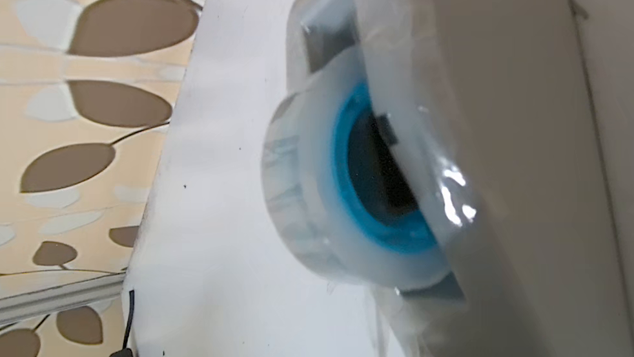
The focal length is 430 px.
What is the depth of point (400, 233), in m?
0.088
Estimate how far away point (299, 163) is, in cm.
8.4
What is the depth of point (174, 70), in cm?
41.3
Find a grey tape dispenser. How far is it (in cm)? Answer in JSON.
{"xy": [518, 169], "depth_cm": 8.3}
